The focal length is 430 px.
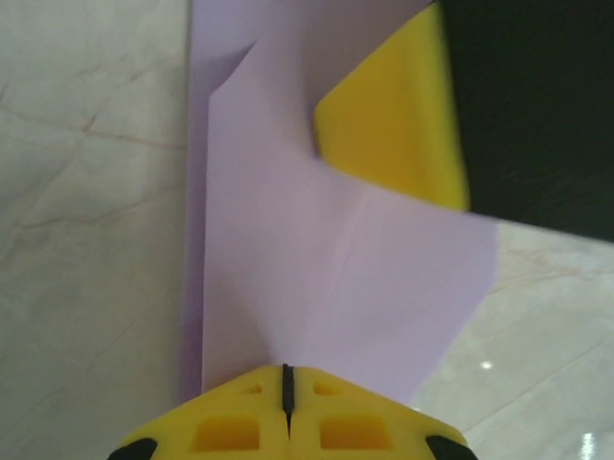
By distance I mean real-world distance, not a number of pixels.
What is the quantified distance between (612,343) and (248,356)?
184mm

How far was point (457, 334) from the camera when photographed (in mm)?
144

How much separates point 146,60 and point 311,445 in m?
0.08

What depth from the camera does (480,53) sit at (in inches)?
2.62

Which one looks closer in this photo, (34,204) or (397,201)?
(34,204)

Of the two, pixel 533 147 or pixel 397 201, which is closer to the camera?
pixel 533 147

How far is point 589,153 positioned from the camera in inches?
2.46

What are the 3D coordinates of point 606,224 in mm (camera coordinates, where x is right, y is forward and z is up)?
(45, 66, 1)

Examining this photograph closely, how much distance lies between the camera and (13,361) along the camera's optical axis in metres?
0.08

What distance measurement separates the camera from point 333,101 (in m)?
0.09

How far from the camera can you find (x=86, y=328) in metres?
0.08

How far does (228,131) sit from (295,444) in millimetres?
64

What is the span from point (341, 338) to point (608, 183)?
75 millimetres

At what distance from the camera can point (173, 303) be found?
93mm

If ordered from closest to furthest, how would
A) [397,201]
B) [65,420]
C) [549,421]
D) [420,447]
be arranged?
[420,447], [65,420], [397,201], [549,421]

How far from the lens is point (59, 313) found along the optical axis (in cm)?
8.1

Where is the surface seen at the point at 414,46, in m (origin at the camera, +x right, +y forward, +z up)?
(0.018, 0.071, 0.030)

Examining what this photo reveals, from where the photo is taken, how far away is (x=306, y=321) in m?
0.11

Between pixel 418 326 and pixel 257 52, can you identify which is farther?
pixel 418 326

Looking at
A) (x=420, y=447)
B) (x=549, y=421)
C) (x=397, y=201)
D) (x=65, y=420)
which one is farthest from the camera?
(x=549, y=421)

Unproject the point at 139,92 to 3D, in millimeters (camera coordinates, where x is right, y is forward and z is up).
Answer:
(-33, 83, 27)

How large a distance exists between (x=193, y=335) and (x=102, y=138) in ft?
0.15
